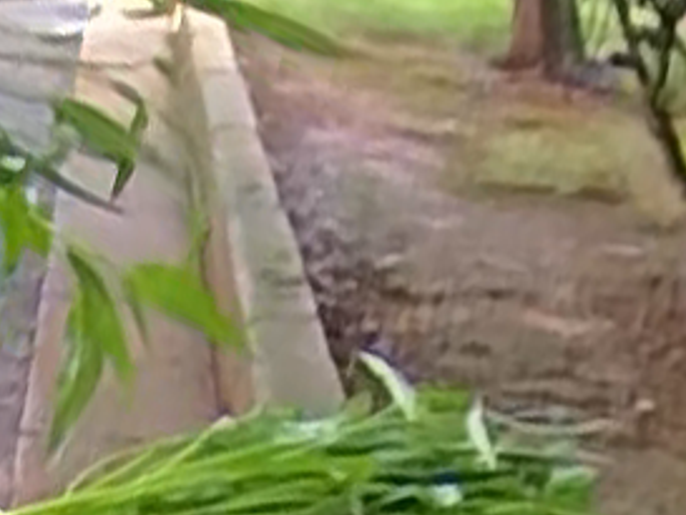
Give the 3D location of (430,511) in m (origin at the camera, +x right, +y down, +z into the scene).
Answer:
(0.061, 0.178, 1.220)

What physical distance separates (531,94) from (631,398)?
92.1 cm

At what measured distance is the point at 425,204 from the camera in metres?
2.494

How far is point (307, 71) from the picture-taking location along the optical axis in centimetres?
296.9

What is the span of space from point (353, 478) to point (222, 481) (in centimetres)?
9.4

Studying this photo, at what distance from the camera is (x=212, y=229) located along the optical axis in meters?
2.252

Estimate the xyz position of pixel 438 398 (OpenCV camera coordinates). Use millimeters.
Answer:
(73, 109, 1342)

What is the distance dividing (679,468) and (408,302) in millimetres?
370

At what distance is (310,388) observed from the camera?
1.794 m

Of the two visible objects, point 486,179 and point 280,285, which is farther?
point 486,179

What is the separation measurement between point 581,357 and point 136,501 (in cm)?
86.0

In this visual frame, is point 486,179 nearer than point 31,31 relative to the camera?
No

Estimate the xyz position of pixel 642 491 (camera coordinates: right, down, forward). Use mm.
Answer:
(303, 240, 1807)

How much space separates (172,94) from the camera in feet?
8.099

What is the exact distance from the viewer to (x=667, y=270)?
7.140 ft

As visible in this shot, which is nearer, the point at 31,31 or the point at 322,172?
the point at 31,31

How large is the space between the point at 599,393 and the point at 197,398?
0.468 metres

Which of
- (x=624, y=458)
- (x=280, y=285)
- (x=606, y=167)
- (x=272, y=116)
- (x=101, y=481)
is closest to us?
(x=101, y=481)

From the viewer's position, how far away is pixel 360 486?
1.236 m

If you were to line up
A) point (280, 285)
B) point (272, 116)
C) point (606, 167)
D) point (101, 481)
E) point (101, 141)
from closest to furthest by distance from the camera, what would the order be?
point (101, 141) < point (101, 481) < point (280, 285) < point (606, 167) < point (272, 116)

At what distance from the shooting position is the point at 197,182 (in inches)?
87.39

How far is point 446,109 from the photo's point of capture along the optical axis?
2.785m

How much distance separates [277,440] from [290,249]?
878 millimetres
